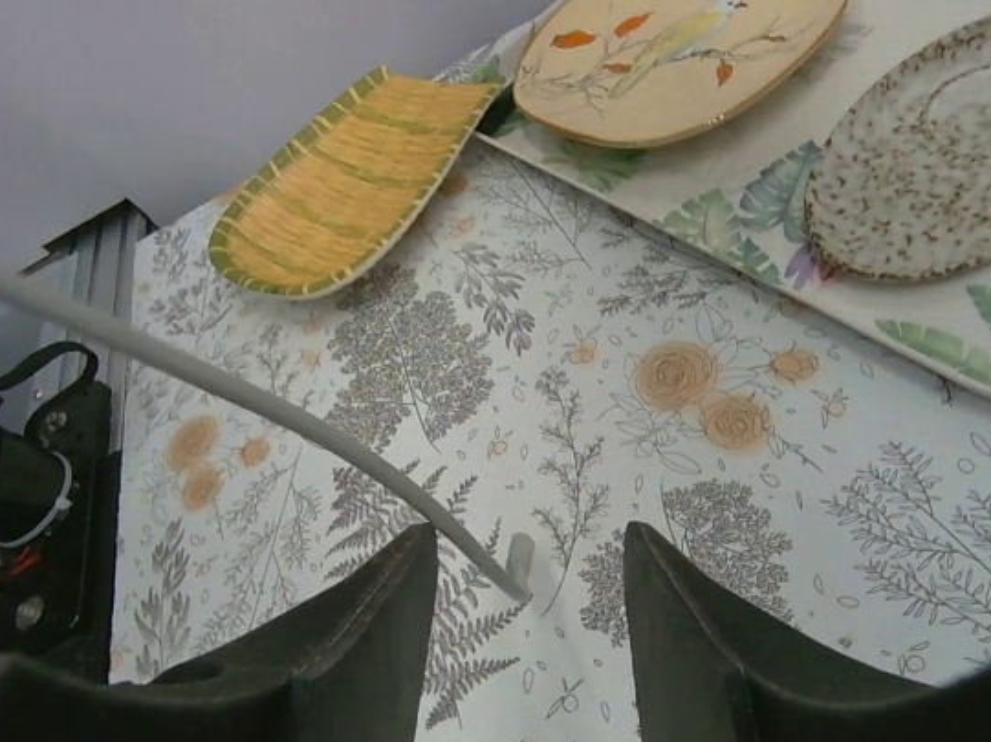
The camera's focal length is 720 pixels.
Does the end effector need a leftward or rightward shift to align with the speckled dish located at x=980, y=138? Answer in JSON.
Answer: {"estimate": "right"}
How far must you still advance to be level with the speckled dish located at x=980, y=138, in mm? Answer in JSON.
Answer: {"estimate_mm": 252}
